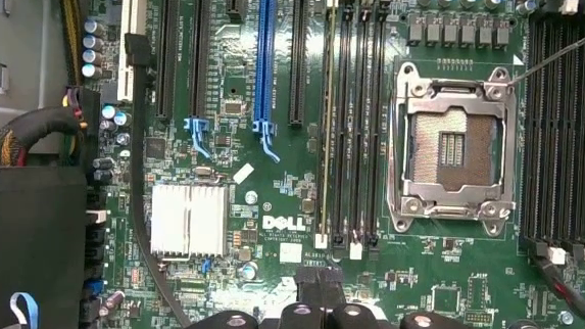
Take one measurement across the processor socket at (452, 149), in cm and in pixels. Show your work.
Actual span ≈ 8.3 cm
Edges: (449, 217), (457, 80)
Apparent span = √((457 - 449)² + (217 - 80)²) = 137 px
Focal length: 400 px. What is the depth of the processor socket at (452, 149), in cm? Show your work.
Distance = focal length × actual span / apparent span = 400 × 8.3 / 137 = 24.2 cm
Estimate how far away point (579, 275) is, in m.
0.24
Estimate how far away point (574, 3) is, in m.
0.22
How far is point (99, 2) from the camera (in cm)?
25.2
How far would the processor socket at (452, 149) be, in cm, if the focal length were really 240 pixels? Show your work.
Distance = focal length × actual span / apparent span = 240 × 8.3 / 137 = 14.5 cm
